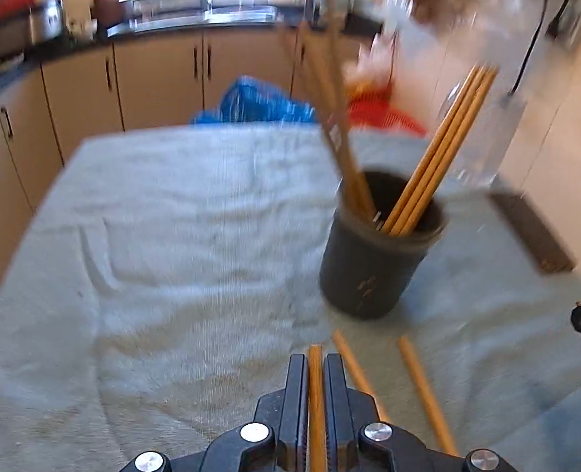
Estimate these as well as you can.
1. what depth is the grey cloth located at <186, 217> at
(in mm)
357 millimetres
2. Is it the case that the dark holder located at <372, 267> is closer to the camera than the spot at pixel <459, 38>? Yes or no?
yes
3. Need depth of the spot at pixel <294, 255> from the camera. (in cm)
32.8 centimetres
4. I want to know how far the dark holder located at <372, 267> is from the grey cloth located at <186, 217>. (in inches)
8.4 inches
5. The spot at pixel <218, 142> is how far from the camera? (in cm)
48.6 centimetres
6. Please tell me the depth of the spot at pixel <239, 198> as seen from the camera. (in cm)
38.7 centimetres
